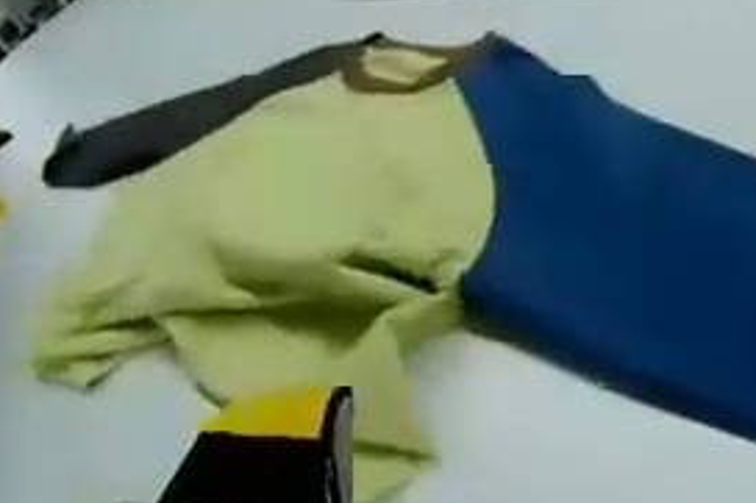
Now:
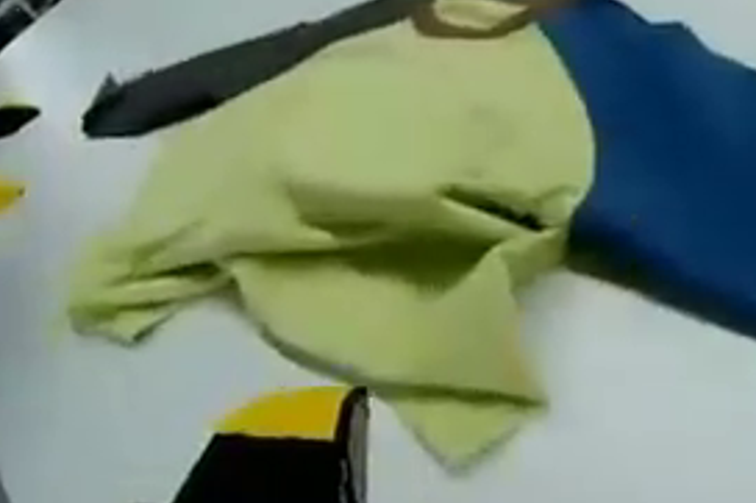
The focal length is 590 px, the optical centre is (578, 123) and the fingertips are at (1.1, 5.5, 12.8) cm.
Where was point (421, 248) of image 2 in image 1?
[331, 308]
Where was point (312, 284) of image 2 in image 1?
[239, 339]
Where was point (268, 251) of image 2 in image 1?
[196, 309]
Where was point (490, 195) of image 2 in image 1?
[389, 259]
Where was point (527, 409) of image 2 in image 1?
[419, 462]
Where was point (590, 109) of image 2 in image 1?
[494, 166]
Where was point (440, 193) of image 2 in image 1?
[339, 258]
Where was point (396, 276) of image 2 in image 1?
[314, 332]
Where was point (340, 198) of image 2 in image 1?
[257, 260]
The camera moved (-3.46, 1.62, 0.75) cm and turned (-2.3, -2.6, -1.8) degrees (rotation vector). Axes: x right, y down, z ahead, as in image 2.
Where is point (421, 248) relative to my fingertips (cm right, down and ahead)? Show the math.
In image 1: (331, 308)
Lens distortion: too large to triangulate
Depth ≈ 23.2 cm
Right of the camera ≈ -6.5 cm
Down from the camera ≈ 5.1 cm
From the fingertips = (right, down, depth) - fingertips = (-6.5, 5.1, 23.2) - (1.1, 5.5, 12.8) = (-7.6, -0.4, 10.4) cm
Would closing now pinch that exact spot? no
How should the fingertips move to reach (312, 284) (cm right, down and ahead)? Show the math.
In image 1: (239, 339)
Lens distortion: too large to triangulate
Depth ≈ 22.8 cm
Right of the camera ≈ -11.4 cm
Down from the camera ≈ 6.9 cm
From the fingertips = (right, down, depth) - fingertips = (-11.4, 6.9, 22.8) - (1.1, 5.5, 12.8) = (-12.5, 1.4, 10.0) cm
Would closing now pinch that exact spot? no
